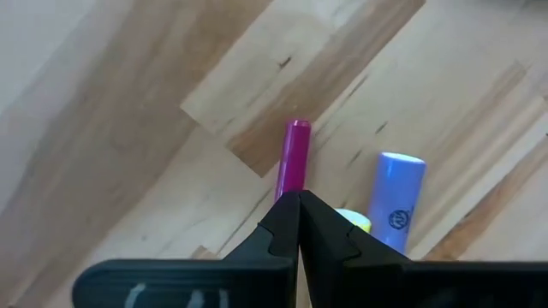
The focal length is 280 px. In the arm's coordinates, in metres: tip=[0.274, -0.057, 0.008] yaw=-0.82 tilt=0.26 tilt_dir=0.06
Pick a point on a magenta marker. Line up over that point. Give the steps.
Magenta marker: at (293, 158)
Going straight down, the gripper lands at: (295, 196)
Gap right in the image ≈ -0.003 m
Gap up in the image ≈ 0.018 m
Image right, in the arm's axes = (cos(yaw), sin(yaw)) = (cos(-0.82), sin(-0.82)) = (0.682, -0.731)
Image up, in the arm's axes = (-sin(yaw), cos(yaw)) = (0.731, 0.682)
Move = gap right * image right + gap up * image up = -0.003 * (0.682, -0.731) + 0.018 * (0.731, 0.682) = (0.011, 0.014) m
Goal = tip + move = (0.274, -0.057) + (0.011, 0.014) = (0.285, -0.043) m
Length of the move = sqrt(0.011^2 + 0.014^2) = 0.018 m
Lined up before moving (within 0.02 m)? 0.018 < 0.02, so yes
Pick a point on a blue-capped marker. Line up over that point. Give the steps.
Blue-capped marker: at (396, 201)
Going straight down, the gripper lands at: (295, 196)
Gap right in the image ≈ 0.038 m
Gap up in the image ≈ 0.000 m
Image right, in the arm's axes = (cos(yaw), sin(yaw)) = (cos(-0.82), sin(-0.82)) = (0.682, -0.731)
Image up, in the arm's axes = (-sin(yaw), cos(yaw)) = (0.731, 0.682)
Move = gap right * image right + gap up * image up = 0.038 * (0.682, -0.731) + 0.000 * (0.731, 0.682) = (0.026, -0.028) m
Goal = tip + move = (0.274, -0.057) + (0.026, -0.028) = (0.300, -0.085) m
Length of the move = sqrt(0.026^2 + (-0.028)^2) = 0.038 m
Lined up before moving (within 0.02 m)? 0.038 >= 0.02, so no
